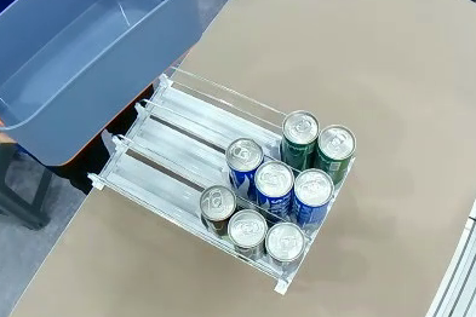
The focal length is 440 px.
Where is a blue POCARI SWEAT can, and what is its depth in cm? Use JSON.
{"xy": [313, 188], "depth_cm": 54.6}
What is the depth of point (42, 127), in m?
0.454
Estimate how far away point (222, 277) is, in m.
0.677
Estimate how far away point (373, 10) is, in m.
0.770
